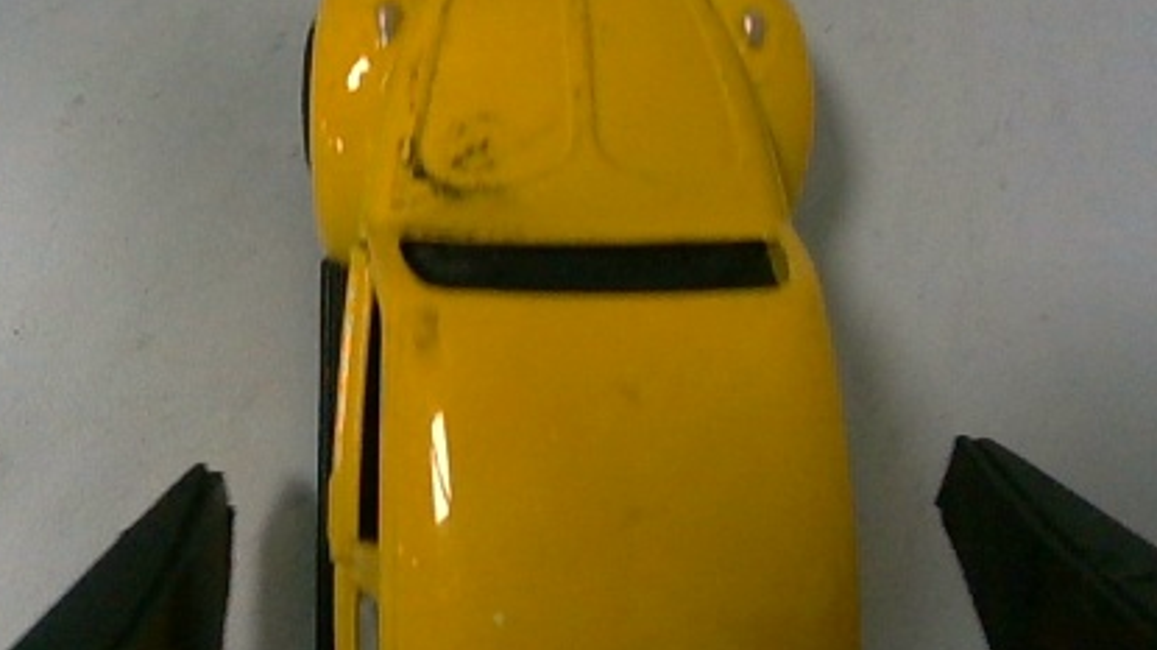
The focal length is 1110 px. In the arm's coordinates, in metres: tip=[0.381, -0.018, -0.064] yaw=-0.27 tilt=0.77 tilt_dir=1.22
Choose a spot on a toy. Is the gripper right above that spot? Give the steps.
Toy: at (575, 470)
Where the gripper would land: (537, 477)
Offset right in the picture ≈ 0.000 m
Offset up in the picture ≈ 0.000 m
Picture right, in the arm's axes = (cos(yaw), sin(yaw)) = (cos(-0.27), sin(-0.27)) = (0.964, -0.267)
Picture up, in the arm's axes = (-sin(yaw), cos(yaw)) = (0.267, 0.964)
Move = offset right × picture right + offset up × picture up = 0.000 × (0.964, -0.267) + 0.000 × (0.267, 0.964) = (0.000, 0.000) m
Goal = tip + move = (0.381, -0.018) + (0.000, 0.000) = (0.381, -0.018) m
Length of the move = √(0.000² + 0.000²) = 0.000 m
Lined up (within 0.02 m)? 0.000 < 0.02, so yes
